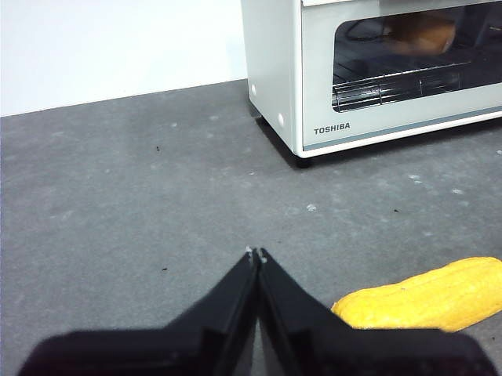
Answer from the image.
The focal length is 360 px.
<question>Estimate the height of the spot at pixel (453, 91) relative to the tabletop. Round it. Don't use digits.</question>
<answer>seven centimetres</answer>
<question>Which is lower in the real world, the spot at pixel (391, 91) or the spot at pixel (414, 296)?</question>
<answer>the spot at pixel (414, 296)</answer>
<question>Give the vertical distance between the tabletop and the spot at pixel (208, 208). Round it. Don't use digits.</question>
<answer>zero centimetres</answer>
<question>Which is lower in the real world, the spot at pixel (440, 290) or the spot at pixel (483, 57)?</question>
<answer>the spot at pixel (440, 290)</answer>
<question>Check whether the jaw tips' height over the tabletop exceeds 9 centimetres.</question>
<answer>yes</answer>
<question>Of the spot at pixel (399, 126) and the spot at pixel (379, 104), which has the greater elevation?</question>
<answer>the spot at pixel (379, 104)</answer>
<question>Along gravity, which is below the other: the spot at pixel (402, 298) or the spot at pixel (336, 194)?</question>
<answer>the spot at pixel (336, 194)</answer>
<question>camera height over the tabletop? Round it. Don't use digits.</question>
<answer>twenty-two centimetres</answer>
